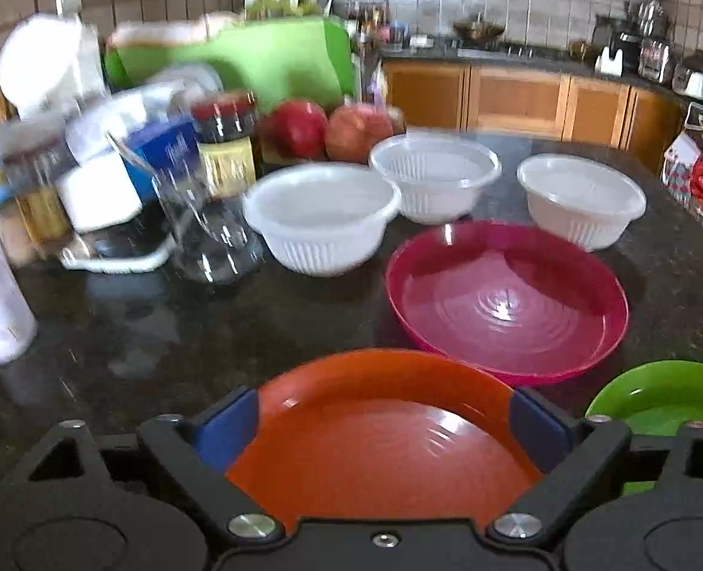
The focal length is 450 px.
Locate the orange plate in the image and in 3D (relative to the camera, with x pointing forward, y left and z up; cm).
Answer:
(383, 438), at (24.0, -1.7, -8.5)

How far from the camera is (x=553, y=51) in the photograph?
8.121ft

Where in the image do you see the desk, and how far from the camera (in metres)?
(141, 330), 0.327 metres

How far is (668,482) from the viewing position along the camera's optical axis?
0.059 metres

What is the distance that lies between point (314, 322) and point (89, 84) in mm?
389

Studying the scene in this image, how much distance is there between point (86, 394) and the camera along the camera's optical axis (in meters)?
0.274

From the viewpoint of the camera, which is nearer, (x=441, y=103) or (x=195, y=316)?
(x=195, y=316)

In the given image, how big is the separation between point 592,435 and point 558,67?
2.654 metres

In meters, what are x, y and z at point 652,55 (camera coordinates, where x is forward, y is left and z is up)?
(1.954, -1.733, 1.365)

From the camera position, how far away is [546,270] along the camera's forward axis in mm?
359

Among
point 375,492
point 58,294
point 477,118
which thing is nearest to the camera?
point 375,492

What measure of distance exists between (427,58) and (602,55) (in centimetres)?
107.8

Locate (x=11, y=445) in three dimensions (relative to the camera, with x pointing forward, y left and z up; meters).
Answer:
(0.234, 0.240, -0.109)

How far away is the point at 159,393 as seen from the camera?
275 mm

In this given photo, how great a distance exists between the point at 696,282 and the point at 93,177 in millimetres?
576

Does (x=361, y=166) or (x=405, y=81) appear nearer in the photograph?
(x=361, y=166)

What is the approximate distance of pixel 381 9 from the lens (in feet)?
8.136

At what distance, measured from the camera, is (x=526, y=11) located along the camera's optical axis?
8.012ft

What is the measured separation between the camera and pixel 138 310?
0.347 meters
